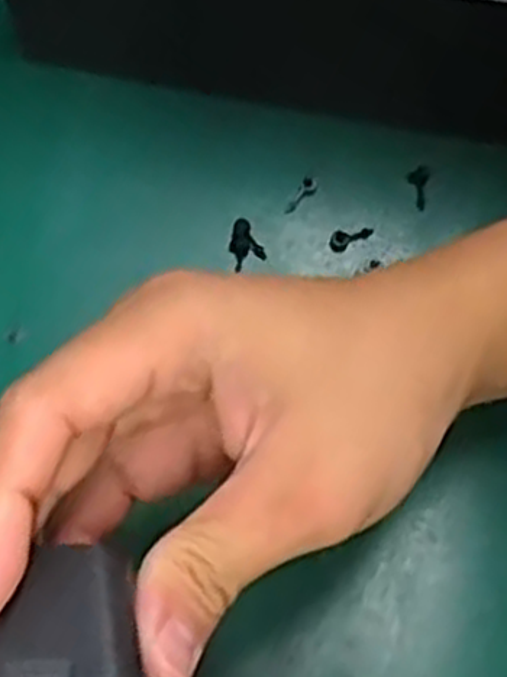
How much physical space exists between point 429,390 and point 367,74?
0.537 ft

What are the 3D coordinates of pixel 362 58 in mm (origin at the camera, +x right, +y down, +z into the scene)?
(41, -105, 379)

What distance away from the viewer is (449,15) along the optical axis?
346 mm

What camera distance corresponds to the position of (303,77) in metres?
0.396

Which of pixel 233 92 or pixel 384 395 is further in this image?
pixel 233 92

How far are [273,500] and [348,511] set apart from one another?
1.8cm

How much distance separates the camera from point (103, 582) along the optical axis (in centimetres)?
23.3

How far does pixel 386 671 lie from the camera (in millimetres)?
345

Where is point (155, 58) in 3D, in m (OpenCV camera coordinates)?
(-0.039, -0.111, 0.399)

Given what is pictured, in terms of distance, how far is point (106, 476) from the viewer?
0.944ft

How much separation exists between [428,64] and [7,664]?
254 mm

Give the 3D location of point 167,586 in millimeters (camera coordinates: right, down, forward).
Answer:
(-20, 55, 247)

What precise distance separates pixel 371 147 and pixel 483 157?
0.045 meters

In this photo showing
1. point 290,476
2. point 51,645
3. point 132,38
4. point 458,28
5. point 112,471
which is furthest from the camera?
point 132,38

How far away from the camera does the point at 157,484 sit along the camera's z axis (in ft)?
0.953

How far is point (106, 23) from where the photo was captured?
1.261ft

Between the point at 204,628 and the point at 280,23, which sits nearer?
the point at 204,628

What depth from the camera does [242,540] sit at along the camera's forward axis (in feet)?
0.821

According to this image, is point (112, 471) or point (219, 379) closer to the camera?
point (219, 379)

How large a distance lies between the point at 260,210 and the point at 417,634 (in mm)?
161

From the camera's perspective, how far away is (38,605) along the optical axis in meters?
0.229

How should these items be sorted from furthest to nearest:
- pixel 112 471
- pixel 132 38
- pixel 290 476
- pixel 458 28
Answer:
pixel 132 38, pixel 458 28, pixel 112 471, pixel 290 476

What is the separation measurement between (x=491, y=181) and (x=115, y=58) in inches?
6.22
